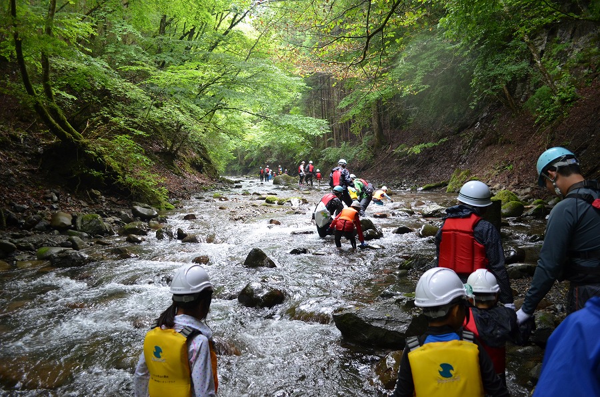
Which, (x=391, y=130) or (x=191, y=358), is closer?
(x=191, y=358)

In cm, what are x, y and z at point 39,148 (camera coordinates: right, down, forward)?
(-834, -161, 1110)

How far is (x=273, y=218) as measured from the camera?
42.5ft

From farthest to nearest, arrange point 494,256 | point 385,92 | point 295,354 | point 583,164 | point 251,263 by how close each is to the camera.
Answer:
point 385,92
point 583,164
point 251,263
point 295,354
point 494,256

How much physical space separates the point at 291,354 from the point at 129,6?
15185mm

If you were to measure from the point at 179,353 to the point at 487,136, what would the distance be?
1941cm

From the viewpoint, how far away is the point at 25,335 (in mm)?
4613

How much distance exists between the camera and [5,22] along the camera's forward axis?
22.5 ft

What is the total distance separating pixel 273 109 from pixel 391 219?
9740 mm

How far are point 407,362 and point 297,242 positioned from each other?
777cm

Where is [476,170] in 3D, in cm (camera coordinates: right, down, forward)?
(848, -136, 1670)

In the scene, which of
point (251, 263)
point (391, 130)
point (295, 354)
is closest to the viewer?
point (295, 354)

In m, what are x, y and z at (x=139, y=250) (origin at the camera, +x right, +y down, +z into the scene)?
(-4.00, 1.31, 8.67)

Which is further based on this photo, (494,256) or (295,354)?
(295,354)

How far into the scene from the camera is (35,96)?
28.8 feet

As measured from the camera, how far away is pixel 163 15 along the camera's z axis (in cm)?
1817

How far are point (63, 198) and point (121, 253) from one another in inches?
154

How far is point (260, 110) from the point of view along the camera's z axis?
62.1ft

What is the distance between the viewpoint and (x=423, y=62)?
19531mm

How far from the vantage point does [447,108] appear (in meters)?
22.4

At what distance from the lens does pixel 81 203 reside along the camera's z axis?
10.9 meters

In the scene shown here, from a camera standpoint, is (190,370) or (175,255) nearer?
(190,370)

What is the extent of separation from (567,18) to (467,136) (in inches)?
286
